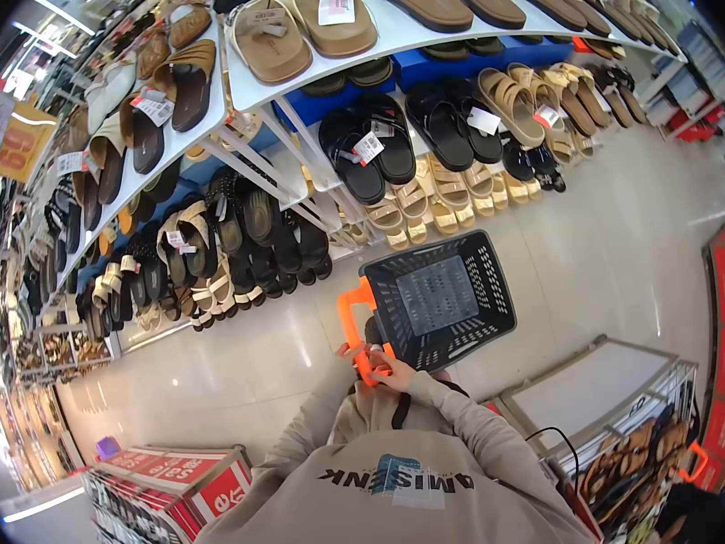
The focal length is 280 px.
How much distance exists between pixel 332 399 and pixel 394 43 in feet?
1.936

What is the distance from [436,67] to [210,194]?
647mm

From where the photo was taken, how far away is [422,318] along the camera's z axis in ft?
4.335

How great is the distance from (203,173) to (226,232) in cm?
19.4

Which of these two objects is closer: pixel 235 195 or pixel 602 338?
pixel 235 195

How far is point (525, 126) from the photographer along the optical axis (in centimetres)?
49.4

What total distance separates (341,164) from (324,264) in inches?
30.31

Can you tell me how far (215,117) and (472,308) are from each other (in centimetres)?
127.4

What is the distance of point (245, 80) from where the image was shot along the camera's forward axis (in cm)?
28.7

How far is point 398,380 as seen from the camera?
1.718 feet

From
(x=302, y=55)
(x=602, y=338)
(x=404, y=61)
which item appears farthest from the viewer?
(x=602, y=338)

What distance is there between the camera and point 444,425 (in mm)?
476

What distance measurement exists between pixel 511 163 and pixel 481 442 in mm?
843

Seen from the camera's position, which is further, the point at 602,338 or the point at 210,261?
the point at 602,338

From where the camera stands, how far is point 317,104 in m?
0.561

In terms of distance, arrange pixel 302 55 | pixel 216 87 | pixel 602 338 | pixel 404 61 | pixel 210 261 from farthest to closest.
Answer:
1. pixel 602 338
2. pixel 210 261
3. pixel 404 61
4. pixel 216 87
5. pixel 302 55

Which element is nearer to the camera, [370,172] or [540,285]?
[370,172]

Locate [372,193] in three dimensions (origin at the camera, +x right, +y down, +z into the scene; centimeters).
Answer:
(2.1, -15.9, 55.1)

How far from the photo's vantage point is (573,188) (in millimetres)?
1131

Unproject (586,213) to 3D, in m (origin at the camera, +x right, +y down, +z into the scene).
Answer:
(1.242, -0.330, 1.157)

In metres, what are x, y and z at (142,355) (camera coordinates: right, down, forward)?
(-1.801, 0.673, 1.692)

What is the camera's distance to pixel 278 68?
257 millimetres

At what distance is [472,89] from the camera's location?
1.820ft
